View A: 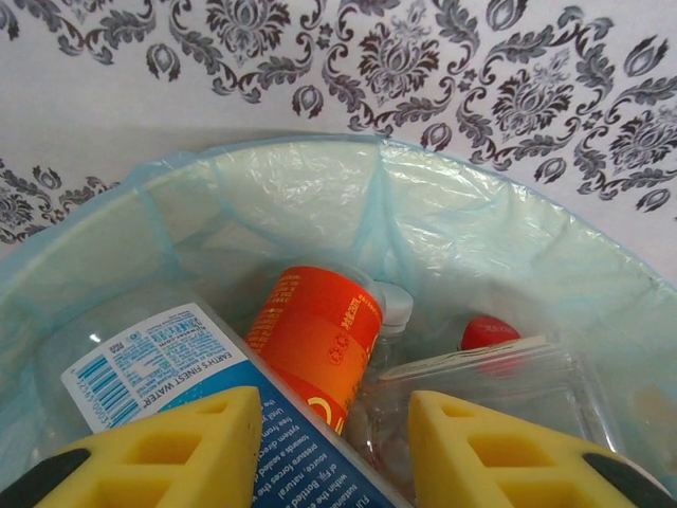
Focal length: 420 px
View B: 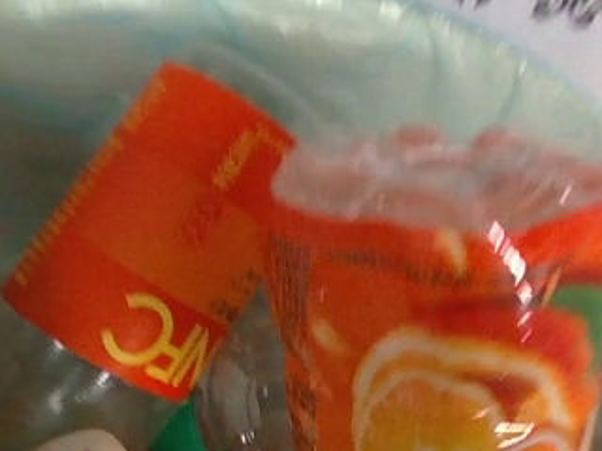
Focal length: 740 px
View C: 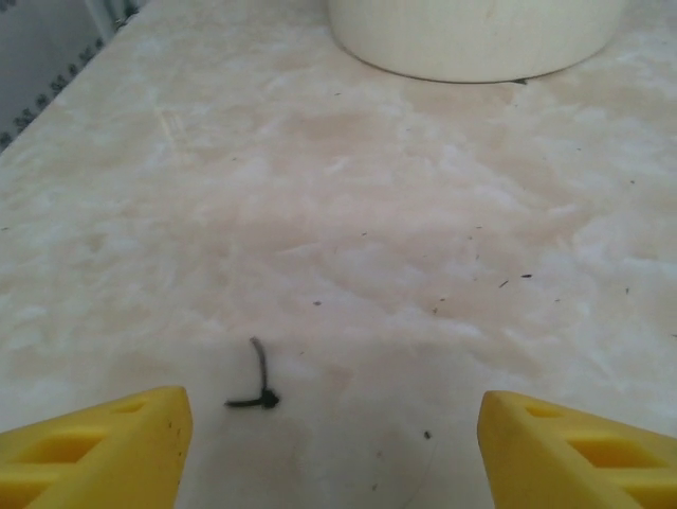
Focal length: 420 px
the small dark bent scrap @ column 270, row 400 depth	0.154m
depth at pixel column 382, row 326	0.169m
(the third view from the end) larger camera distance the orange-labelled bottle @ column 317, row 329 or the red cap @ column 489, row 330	The red cap
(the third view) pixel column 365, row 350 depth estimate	0.164m
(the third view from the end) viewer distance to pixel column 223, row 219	0.166m
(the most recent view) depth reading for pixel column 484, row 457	0.091m
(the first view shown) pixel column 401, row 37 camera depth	0.156m
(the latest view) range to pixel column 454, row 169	0.225m
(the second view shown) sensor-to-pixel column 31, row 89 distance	0.214m
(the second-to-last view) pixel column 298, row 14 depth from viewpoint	0.215m
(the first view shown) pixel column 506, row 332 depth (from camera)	0.214m
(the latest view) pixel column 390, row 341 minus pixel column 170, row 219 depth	-0.055m
